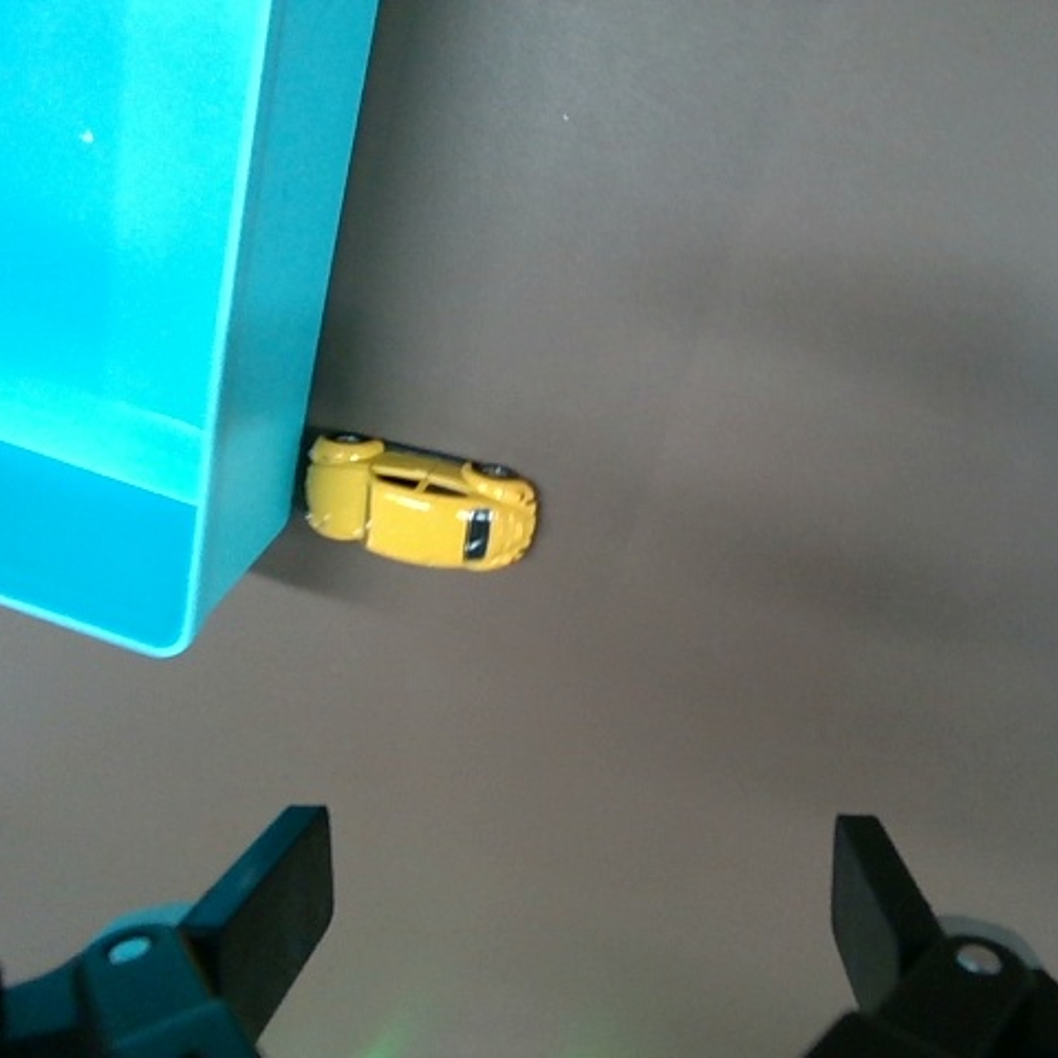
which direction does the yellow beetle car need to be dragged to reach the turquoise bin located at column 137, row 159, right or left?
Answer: left
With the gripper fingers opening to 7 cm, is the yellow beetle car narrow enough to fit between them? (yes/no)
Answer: yes
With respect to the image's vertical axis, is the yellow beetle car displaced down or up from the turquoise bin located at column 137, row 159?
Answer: down
